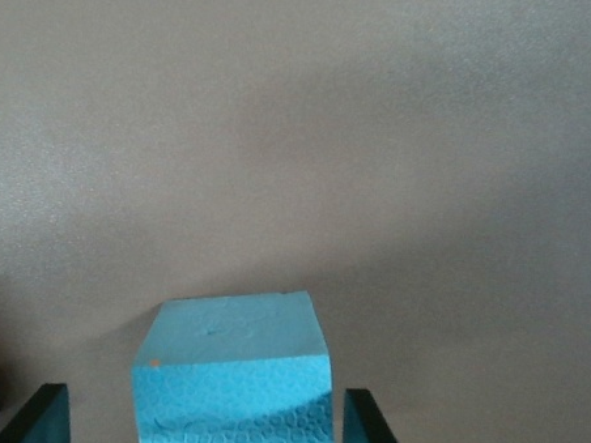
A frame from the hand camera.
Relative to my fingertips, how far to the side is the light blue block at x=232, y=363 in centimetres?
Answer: right by 0.9
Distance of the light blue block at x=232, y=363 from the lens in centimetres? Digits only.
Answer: 14.7
